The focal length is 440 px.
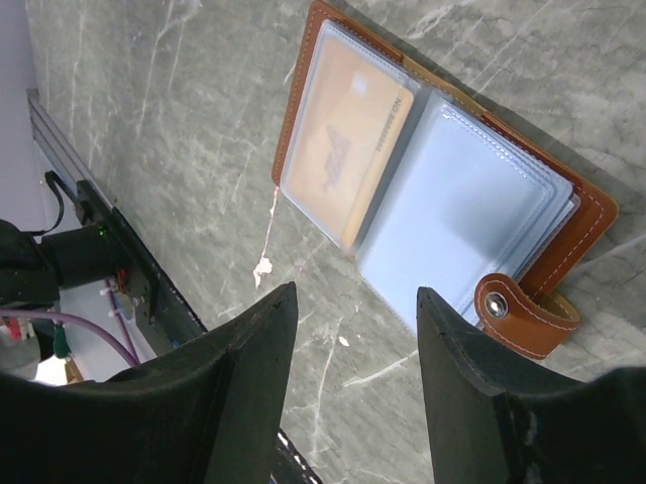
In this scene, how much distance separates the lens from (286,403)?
0.338m

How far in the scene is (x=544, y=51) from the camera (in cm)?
13.8

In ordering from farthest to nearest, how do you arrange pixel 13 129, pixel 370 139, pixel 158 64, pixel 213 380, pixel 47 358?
pixel 47 358 > pixel 13 129 > pixel 158 64 > pixel 370 139 > pixel 213 380

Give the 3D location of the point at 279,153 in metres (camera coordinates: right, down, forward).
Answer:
(-0.024, -0.050, 0.252)

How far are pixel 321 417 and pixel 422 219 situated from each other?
0.608 feet

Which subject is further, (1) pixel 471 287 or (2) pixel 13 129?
(2) pixel 13 129

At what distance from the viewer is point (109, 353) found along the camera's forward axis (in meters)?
0.716

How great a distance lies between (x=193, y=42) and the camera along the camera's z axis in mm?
303

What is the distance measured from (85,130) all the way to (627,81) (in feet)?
1.789

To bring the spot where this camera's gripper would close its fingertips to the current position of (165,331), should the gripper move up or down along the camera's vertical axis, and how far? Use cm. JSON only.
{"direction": "down", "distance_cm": 7.7}

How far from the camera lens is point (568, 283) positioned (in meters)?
0.151

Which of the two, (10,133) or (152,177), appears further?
(10,133)

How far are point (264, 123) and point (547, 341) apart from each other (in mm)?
195

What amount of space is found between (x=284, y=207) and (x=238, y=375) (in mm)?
193

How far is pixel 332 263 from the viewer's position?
252 millimetres

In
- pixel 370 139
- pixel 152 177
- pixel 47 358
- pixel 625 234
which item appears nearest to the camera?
pixel 625 234

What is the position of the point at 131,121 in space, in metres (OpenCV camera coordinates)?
(-0.173, -0.110, 0.417)

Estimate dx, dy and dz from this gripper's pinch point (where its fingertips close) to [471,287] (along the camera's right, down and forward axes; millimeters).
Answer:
(49, 0, 21)

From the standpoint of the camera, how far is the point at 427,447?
0.232 meters

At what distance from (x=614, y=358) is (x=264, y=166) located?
0.691 feet

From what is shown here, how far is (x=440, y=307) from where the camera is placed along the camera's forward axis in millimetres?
116

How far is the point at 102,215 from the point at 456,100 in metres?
0.470

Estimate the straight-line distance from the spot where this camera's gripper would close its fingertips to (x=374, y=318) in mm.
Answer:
92

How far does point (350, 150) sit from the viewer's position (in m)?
0.201

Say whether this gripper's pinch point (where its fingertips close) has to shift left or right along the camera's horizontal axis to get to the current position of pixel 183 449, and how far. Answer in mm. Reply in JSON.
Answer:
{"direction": "left", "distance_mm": 30}

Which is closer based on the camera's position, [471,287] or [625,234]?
[625,234]

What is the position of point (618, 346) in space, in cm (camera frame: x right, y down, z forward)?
(10.4, 3.7, 14.3)
